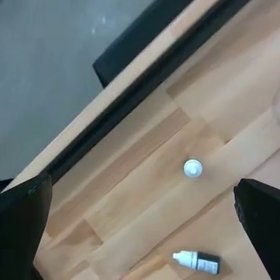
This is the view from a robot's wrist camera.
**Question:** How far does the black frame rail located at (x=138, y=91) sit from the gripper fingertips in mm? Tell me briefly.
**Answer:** 177 mm away.

